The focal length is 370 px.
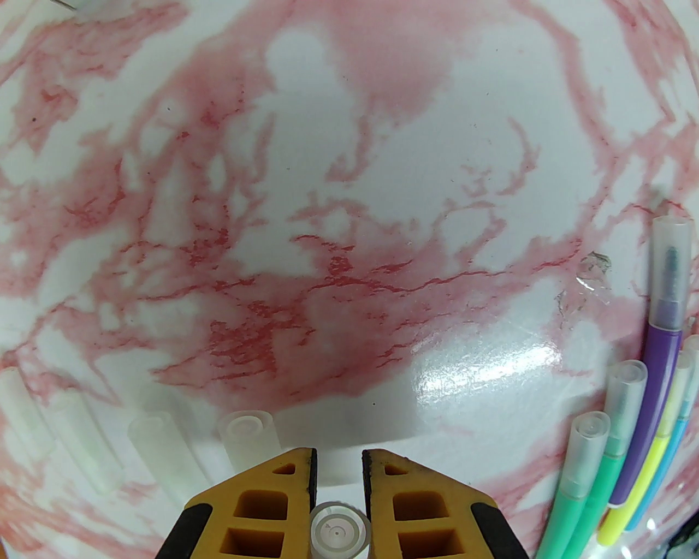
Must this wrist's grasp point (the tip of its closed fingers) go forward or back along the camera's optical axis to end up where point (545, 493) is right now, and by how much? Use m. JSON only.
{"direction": "forward", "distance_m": 0.021}

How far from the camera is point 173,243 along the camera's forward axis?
0.272ft

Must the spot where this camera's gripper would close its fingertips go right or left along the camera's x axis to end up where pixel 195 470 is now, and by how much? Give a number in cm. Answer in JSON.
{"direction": "left", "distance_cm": 4.2}

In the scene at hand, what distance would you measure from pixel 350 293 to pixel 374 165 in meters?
0.030

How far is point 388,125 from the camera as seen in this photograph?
7.6 centimetres

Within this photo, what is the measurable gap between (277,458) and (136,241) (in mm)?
64

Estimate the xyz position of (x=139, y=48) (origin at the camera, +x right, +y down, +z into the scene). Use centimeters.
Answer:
(-5.1, -5.9, 6.8)

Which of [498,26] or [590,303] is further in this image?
[590,303]

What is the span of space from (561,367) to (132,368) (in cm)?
12.7

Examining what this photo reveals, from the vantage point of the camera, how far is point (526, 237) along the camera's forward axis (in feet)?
0.274

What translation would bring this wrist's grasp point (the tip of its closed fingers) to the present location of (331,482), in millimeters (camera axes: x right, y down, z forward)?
(3, 18, 13)

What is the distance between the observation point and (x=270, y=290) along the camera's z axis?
0.284ft

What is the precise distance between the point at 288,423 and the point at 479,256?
0.221 feet

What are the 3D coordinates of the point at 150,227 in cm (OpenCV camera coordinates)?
(-4.6, -1.3, 8.1)

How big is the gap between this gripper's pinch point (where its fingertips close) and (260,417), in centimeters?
1.9

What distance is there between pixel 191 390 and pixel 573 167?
120 millimetres

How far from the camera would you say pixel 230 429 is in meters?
0.097

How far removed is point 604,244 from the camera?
3.32 inches

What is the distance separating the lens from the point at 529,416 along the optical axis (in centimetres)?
9.9

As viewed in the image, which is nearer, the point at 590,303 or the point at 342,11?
the point at 342,11

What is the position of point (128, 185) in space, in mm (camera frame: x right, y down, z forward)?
(-52, -24, 78)

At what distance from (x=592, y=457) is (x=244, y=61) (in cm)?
16.0

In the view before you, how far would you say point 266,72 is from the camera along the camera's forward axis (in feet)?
0.237

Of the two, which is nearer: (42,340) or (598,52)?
(598,52)

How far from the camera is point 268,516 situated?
0.071 m
